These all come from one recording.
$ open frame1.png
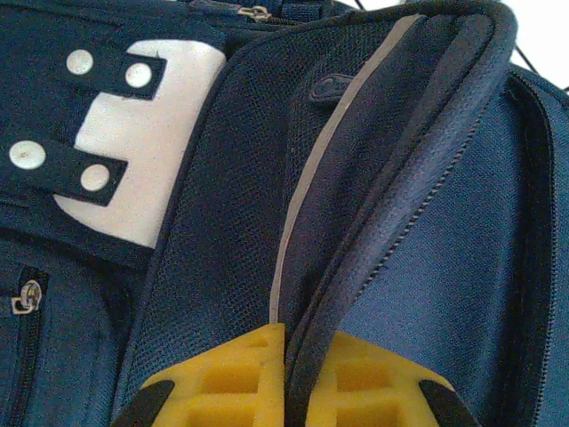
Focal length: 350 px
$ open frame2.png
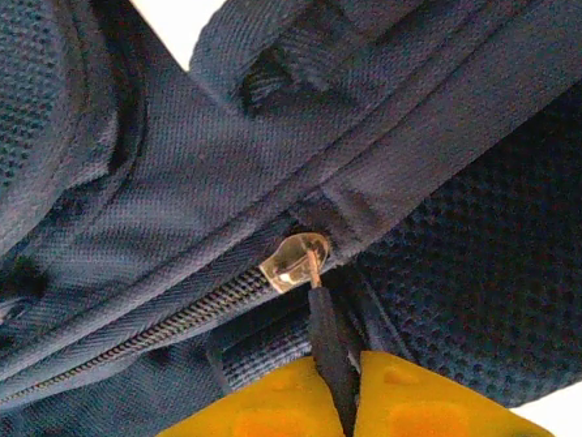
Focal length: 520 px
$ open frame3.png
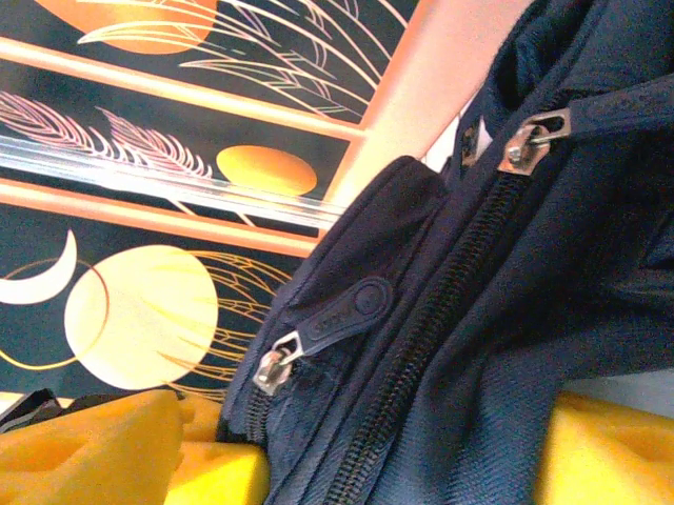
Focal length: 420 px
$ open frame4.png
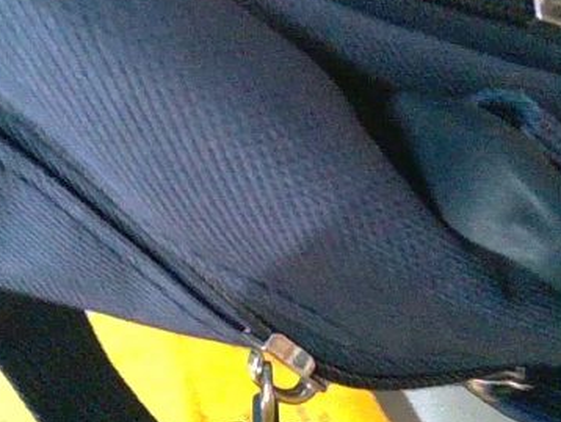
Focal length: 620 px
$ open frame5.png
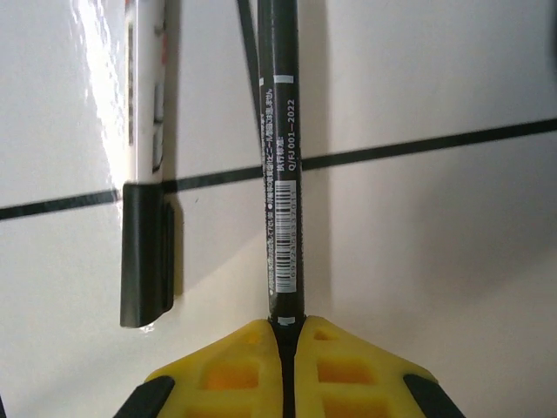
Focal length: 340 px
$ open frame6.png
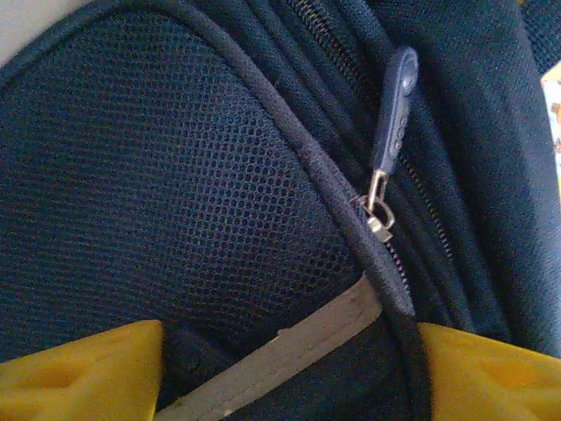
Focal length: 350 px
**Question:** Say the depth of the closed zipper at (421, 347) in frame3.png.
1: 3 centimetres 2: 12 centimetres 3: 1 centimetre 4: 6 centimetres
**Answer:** 2

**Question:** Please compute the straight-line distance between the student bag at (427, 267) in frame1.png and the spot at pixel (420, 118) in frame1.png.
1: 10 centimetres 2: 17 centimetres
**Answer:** 1

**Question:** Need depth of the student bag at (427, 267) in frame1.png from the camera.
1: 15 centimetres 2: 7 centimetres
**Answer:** 1

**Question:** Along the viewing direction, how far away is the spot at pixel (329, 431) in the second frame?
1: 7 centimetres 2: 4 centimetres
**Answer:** 1

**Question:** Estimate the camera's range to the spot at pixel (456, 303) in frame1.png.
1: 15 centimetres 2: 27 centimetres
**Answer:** 1

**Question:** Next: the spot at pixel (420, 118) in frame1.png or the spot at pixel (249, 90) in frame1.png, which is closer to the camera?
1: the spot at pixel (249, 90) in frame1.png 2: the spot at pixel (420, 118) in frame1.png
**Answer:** 2

